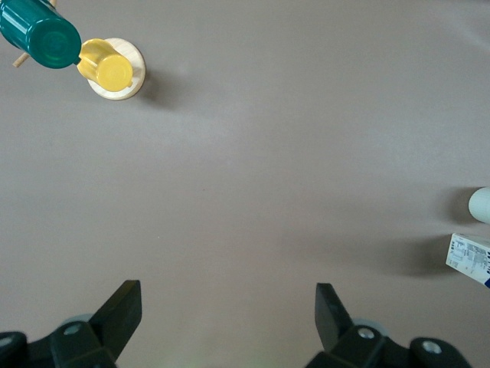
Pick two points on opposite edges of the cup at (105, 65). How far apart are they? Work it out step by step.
True span: about 6.4 cm
Edges: (95, 82), (115, 50)
Span in the image = sqrt((115 - 95)^2 + (82 - 50)^2) = 38 px
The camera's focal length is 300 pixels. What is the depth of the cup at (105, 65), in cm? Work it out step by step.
Distance = focal length * true span / span in the image = 300 * 6.4 / 38 = 50.5 cm
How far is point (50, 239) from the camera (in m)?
0.709
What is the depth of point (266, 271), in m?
0.683
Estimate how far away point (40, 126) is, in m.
0.680
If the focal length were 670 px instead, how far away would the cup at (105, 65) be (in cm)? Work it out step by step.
Distance = focal length * true span / span in the image = 670 * 6.4 / 38 = 112.8 cm
